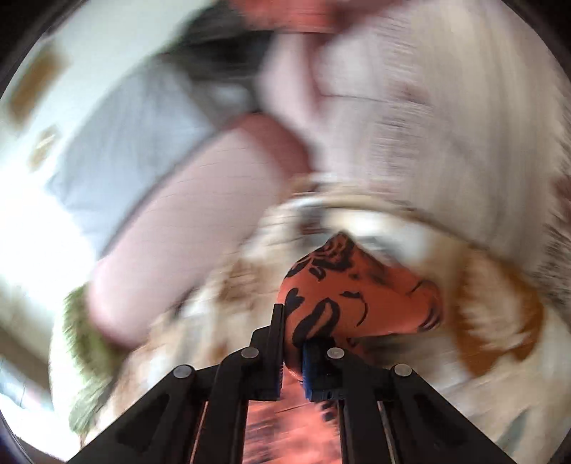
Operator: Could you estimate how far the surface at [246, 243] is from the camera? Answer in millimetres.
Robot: 469 millimetres
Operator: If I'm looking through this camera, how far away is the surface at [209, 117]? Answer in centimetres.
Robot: 44.4 centimetres
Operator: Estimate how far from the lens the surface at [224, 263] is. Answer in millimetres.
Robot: 480 millimetres
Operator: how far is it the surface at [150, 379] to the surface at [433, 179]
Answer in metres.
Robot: 0.648 metres
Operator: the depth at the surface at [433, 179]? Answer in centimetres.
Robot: 22.4 centimetres
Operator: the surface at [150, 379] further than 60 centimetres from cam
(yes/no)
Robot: no
